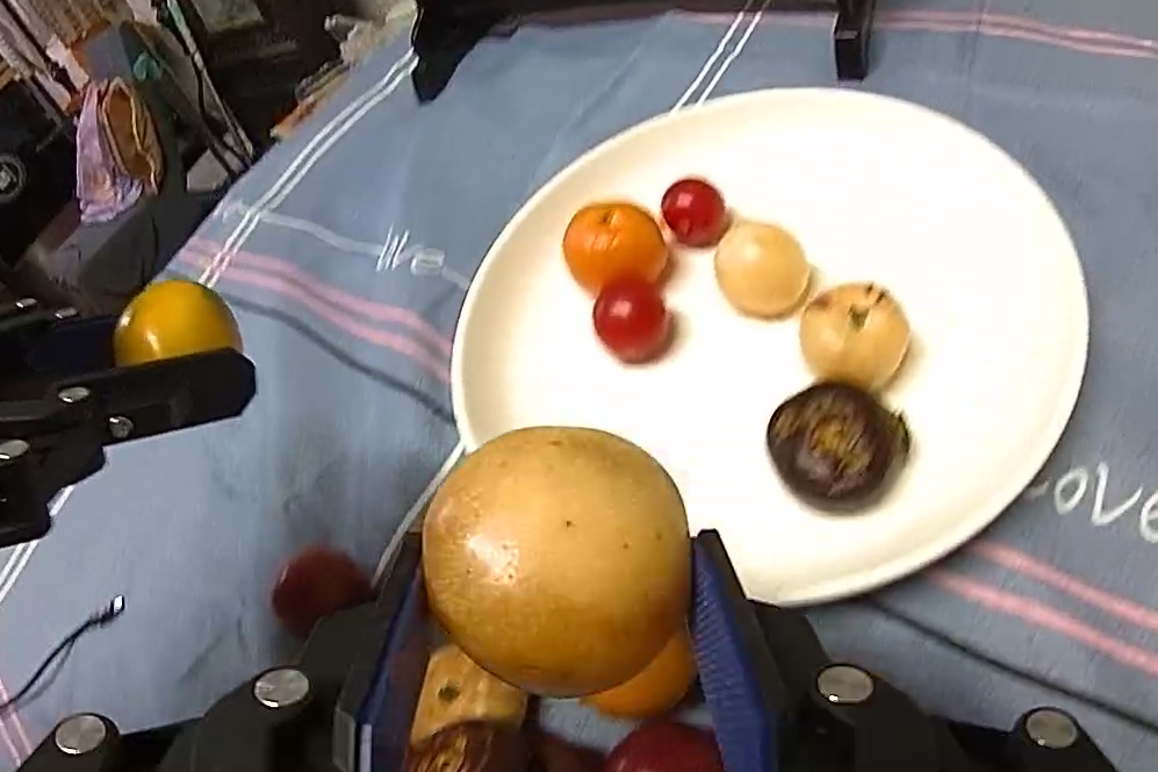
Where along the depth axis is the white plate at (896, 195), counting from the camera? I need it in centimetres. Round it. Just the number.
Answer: 29
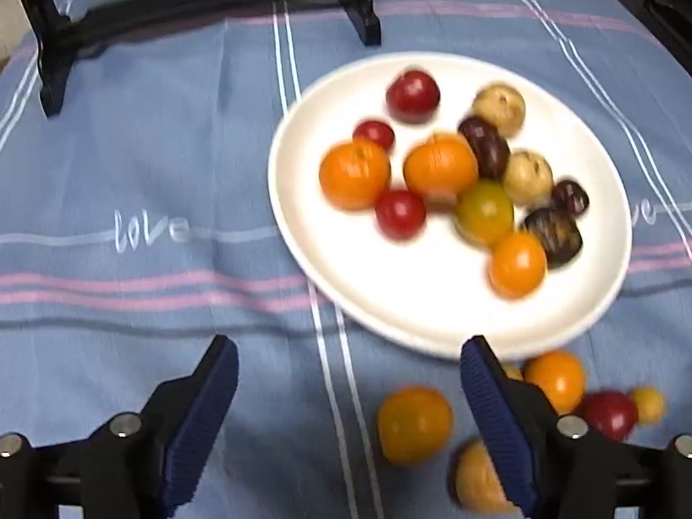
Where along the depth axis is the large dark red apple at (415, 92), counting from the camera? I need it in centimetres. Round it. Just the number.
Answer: 31
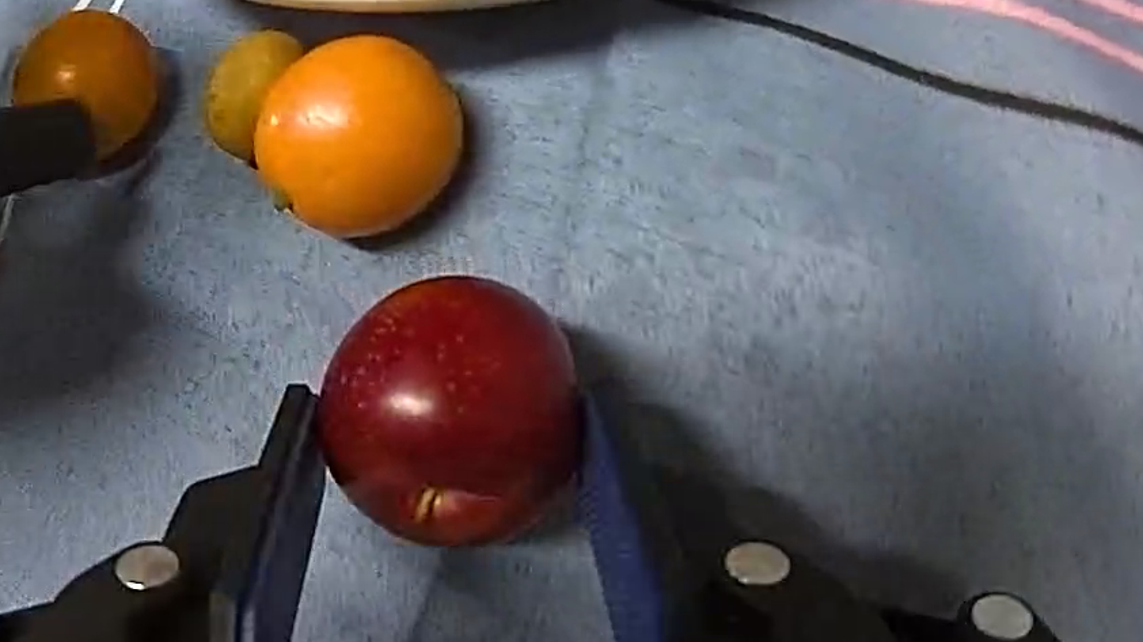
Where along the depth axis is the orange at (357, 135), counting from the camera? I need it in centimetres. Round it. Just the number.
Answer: 15
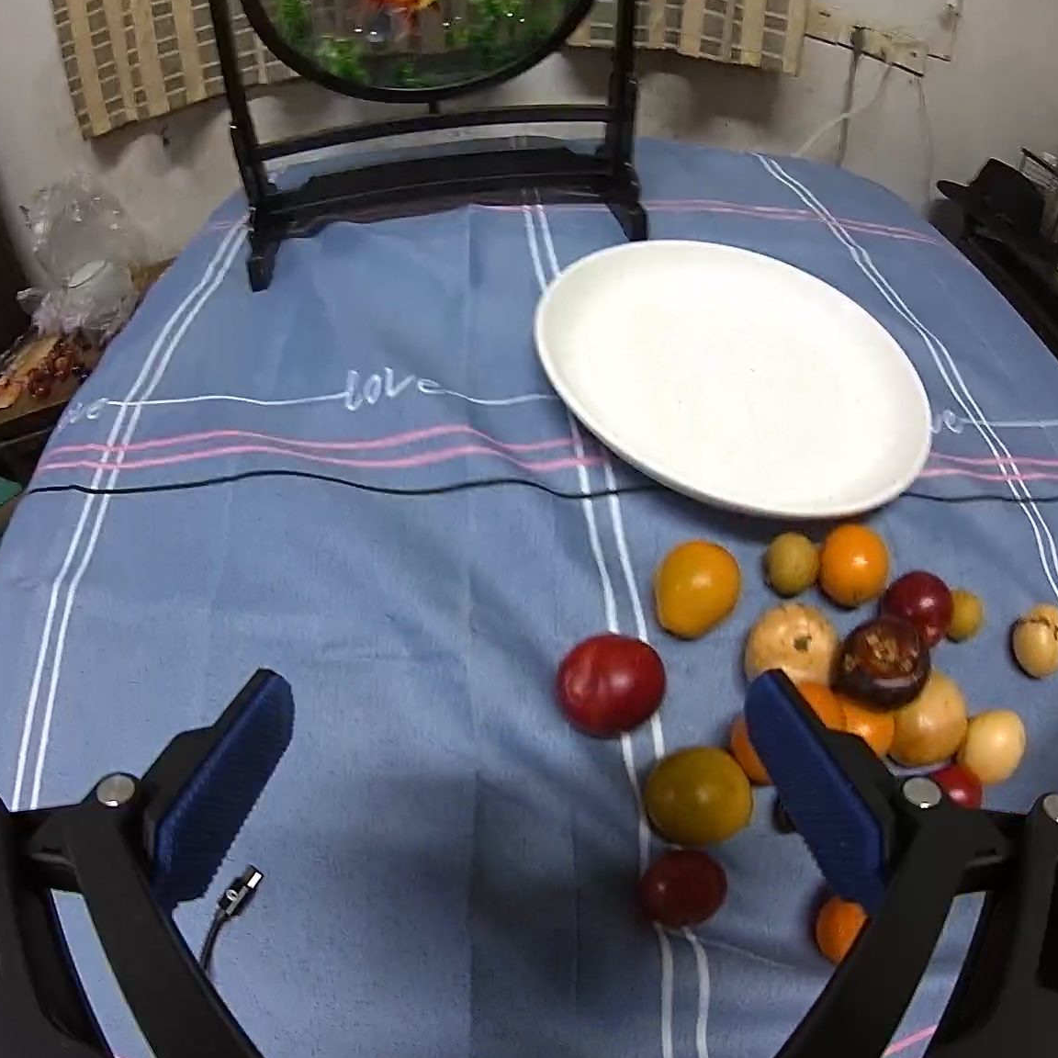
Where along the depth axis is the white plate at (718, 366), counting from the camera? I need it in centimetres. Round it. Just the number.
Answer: 34
